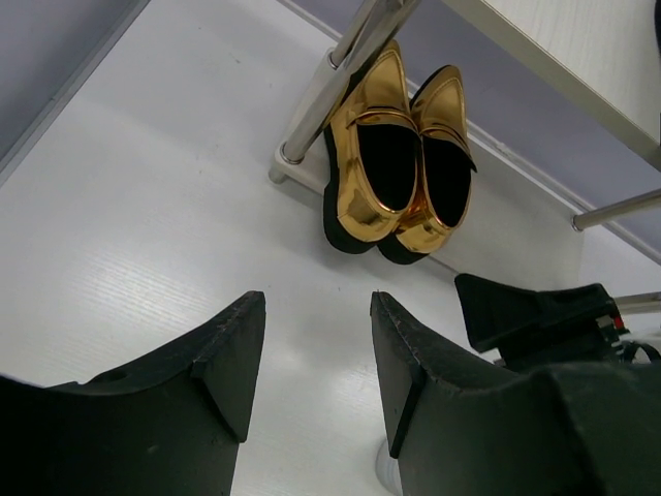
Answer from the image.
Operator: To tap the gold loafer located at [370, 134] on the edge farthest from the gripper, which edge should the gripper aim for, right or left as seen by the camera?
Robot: right
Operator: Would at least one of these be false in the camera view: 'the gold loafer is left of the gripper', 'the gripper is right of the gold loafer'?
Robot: yes
